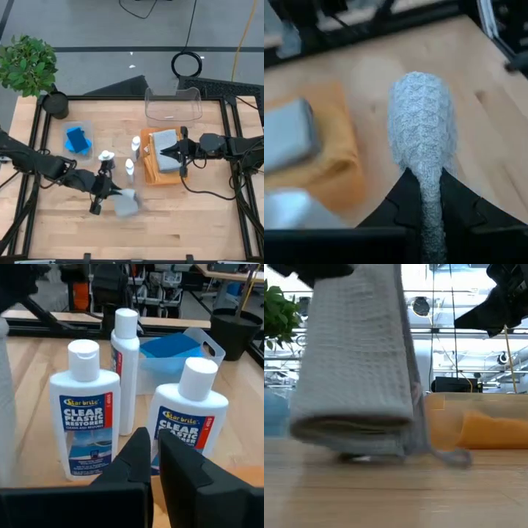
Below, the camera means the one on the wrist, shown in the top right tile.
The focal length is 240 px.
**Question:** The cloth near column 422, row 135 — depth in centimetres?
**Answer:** 9.5 centimetres from the camera.

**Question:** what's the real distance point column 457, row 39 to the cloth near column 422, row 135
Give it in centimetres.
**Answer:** Around 45.5 centimetres, point to point.

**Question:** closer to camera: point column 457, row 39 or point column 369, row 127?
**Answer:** It's point column 369, row 127.

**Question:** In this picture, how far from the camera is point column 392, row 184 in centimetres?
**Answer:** Looks like 30.8 centimetres.

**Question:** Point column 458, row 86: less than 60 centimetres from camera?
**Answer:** yes

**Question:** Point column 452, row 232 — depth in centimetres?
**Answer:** I'd estimate 7.0 centimetres.

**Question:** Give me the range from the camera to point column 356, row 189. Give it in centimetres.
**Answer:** It's about 29.9 centimetres away.

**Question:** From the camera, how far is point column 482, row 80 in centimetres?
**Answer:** Maybe 39.9 centimetres.

